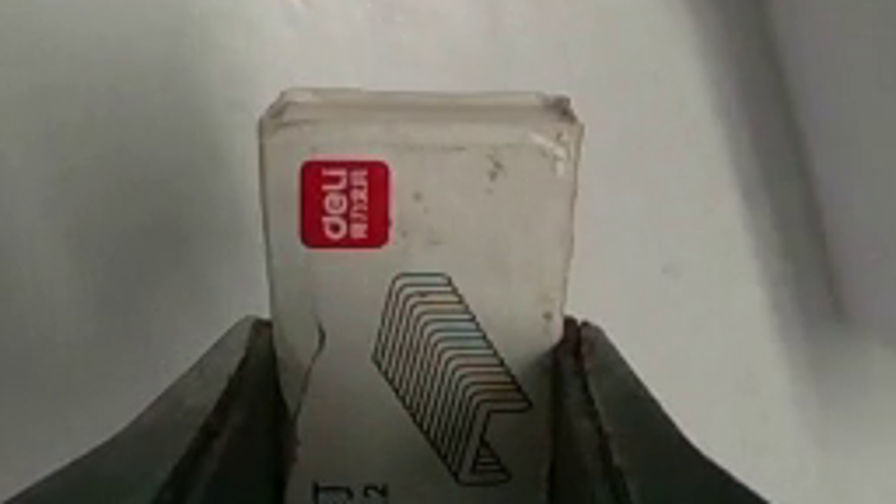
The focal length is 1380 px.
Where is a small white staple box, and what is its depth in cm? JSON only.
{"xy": [414, 208], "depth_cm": 12.8}
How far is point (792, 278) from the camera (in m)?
0.28
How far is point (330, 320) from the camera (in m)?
0.13
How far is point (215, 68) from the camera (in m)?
0.23
